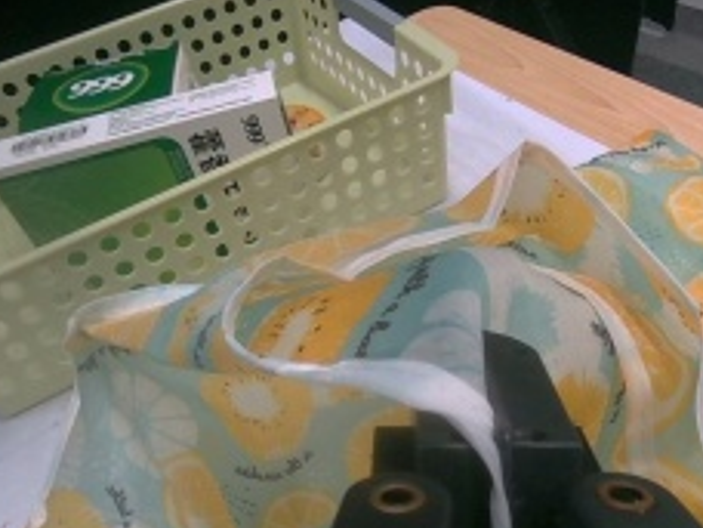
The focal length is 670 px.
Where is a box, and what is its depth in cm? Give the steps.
Position in the image: (72, 171)
Edges: (4, 200), (272, 82)
Span in pixels = sqrt((272 - 4)^2 + (200 - 82)^2) = 293 px
Real span ≈ 13.8 cm
Depth = focal length * real span / span in pixels = 670 * 13.8 / 293 = 31.6 cm
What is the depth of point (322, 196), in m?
0.344
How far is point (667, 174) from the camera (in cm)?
35.0
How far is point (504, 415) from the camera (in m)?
0.088
